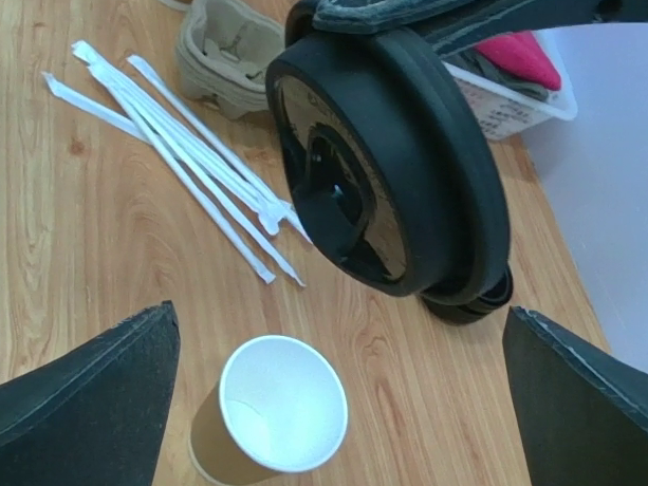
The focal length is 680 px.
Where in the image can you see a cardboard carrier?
(233, 54)

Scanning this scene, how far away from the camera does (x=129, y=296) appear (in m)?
0.512

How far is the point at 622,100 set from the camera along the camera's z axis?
0.796 meters

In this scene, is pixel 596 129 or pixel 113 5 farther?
pixel 596 129

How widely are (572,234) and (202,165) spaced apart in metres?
0.485

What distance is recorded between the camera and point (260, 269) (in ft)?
1.911

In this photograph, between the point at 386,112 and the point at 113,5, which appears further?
the point at 113,5

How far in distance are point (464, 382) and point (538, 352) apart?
0.535 m

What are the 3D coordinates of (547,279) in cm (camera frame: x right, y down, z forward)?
(26.1, 4.3, 78.9)

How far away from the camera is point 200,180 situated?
1.949 ft

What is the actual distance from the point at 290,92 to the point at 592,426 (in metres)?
0.109

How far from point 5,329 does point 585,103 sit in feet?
2.293

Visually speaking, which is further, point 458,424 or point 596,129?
point 596,129

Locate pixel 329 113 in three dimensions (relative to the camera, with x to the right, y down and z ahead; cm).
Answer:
(0.1, -2.9, 15.4)

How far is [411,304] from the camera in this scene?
25.89 inches

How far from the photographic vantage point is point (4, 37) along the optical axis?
57.5 centimetres

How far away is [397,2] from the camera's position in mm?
148

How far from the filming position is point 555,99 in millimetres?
802
